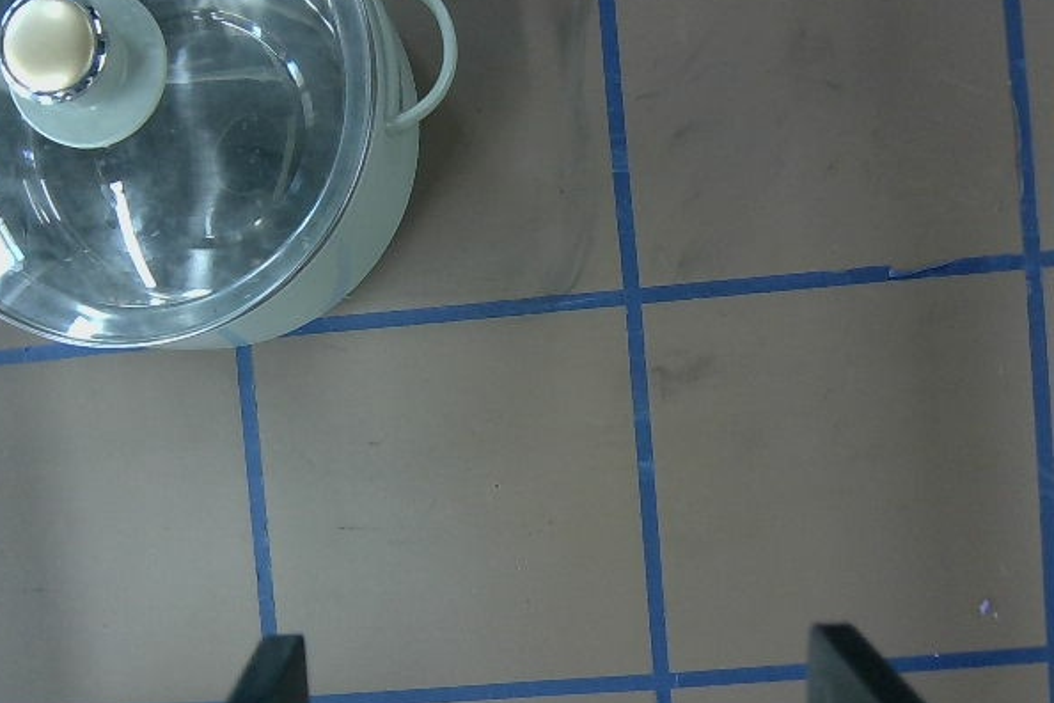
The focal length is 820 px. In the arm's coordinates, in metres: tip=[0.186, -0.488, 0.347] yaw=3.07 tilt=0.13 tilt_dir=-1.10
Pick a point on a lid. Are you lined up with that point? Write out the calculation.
Lid: at (149, 93)
Going straight down, the gripper lands at: (549, 444)
Offset right in the image ≈ -0.164 m
Offset up in the image ≈ 0.168 m
Image right, in the arm's axes = (cos(yaw), sin(yaw)) = (cos(3.07), sin(3.07)) = (-0.997, 0.072)
Image up, in the arm's axes = (-sin(yaw), cos(yaw)) = (-0.072, -0.997)
Move = offset right · image right + offset up · image up = -0.164 · (-0.997, 0.072) + 0.168 · (-0.072, -0.997) = (0.151, -0.179) m
New position = tip + move = (0.186, -0.488) + (0.151, -0.179) = (0.337, -0.667) m
Distance to move = √(0.151² + (-0.179)²) = 0.234 m
Lined up (within 0.02 m)? 0.234 ≥ 0.02, so no
